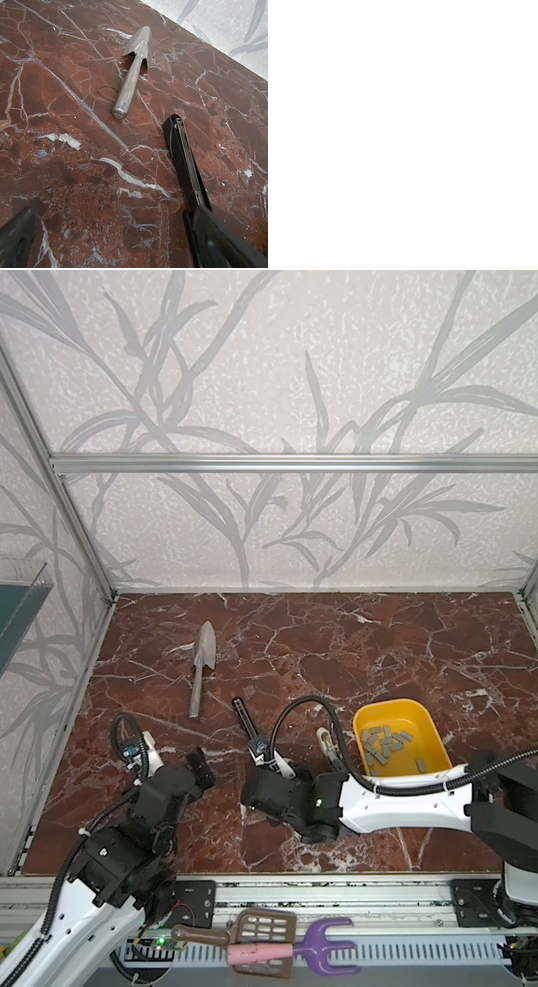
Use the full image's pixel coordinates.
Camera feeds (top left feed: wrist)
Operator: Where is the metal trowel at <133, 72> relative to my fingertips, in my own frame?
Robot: 0.038m to the right, 0.036m up, 0.231m forward
